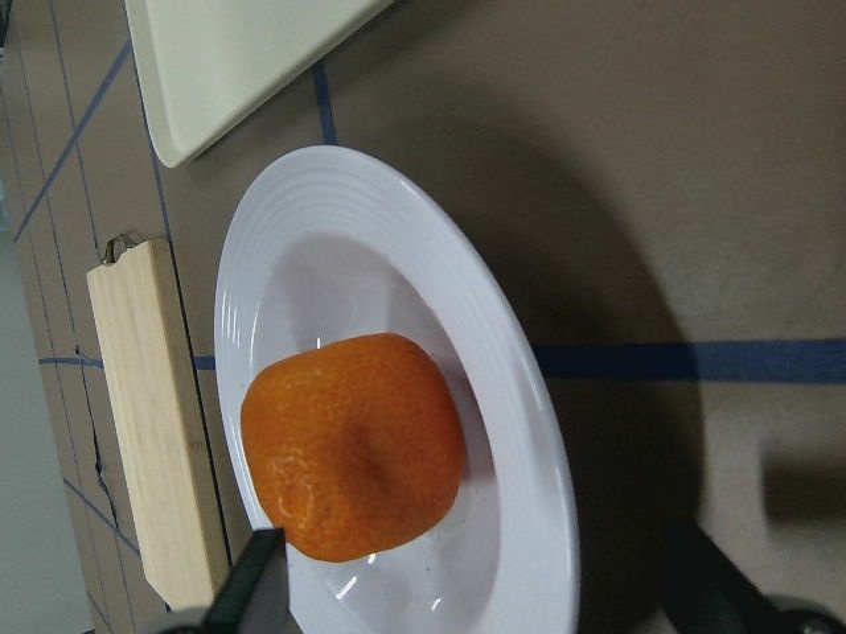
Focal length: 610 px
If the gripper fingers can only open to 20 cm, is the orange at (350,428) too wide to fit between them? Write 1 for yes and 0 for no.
0
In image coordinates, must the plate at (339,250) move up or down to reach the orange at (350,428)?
down
